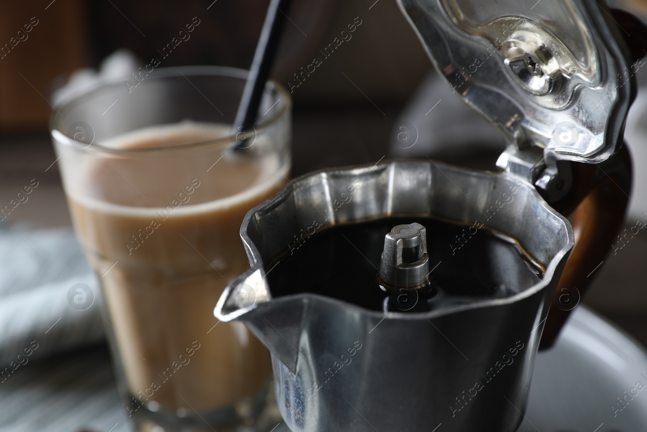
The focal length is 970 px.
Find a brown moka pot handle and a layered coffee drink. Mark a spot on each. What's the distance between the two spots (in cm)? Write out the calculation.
Brown moka pot handle: at (590, 233), depth ~ 28.3 cm
Layered coffee drink: at (174, 261), depth ~ 31.5 cm
Gap across the image ~ 12.7 cm
Depth gap = 31.5 - 28.3 = 3.2 cm
Straight-line distance = sqrt(gap across the image**2 + depth gap**2) = sqrt(12.7**2 + 3.2**2) = 13.1 cm
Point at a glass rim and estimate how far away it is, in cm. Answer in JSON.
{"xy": [165, 75], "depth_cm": 34.6}
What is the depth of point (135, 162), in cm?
30.2
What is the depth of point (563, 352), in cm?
35.4
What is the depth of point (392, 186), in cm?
27.6
